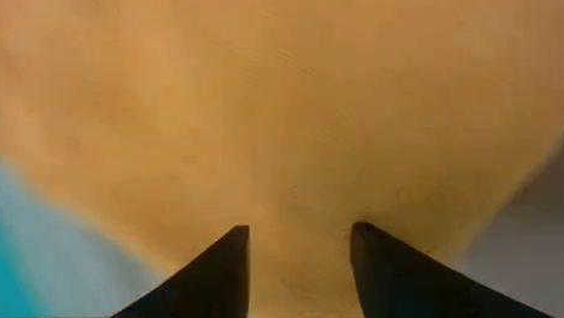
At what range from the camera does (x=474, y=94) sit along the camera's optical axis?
89mm

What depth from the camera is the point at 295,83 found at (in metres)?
0.11

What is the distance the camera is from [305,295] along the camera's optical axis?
13.3 centimetres

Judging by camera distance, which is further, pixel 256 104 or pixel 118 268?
pixel 118 268

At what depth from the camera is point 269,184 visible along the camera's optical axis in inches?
4.71

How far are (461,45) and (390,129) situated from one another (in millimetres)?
25

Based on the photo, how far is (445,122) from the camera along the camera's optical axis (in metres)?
0.09

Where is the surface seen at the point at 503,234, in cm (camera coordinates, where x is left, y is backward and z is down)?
(-5.7, -10.4, 2.0)

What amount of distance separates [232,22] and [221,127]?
1.20 inches

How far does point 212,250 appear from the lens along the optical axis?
86 millimetres

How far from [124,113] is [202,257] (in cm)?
7.6

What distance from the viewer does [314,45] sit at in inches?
3.97

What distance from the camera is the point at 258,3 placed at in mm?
104

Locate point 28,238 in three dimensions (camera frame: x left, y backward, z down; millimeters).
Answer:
(152, -225, 47)

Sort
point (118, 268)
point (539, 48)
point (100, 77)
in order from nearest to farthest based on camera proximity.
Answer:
point (539, 48) < point (100, 77) < point (118, 268)

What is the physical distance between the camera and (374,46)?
94mm

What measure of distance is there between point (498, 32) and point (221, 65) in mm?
70

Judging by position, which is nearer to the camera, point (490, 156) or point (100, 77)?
point (490, 156)

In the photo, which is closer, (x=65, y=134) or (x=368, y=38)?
(x=368, y=38)

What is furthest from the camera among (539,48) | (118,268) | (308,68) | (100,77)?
(118,268)

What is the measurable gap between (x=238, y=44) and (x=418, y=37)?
4.8cm

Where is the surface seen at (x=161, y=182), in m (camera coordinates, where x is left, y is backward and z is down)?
(0.042, -0.136, 0.008)
